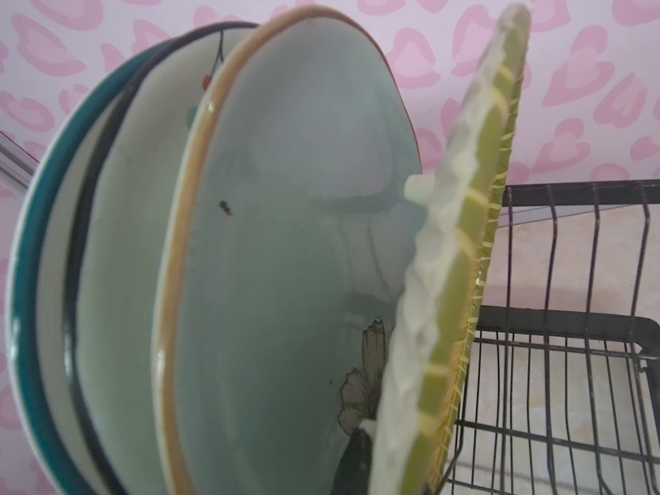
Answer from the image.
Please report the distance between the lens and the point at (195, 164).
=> I'd say 76 millimeters.
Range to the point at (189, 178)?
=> 76 millimeters.
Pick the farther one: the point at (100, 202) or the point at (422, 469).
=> The point at (100, 202), it's more distant.
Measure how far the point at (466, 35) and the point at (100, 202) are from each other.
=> approx 373 millimeters
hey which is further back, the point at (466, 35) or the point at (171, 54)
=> Looks like the point at (466, 35).
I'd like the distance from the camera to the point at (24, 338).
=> Depth: 90 millimeters.
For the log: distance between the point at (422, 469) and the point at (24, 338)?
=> Just about 92 millimeters.
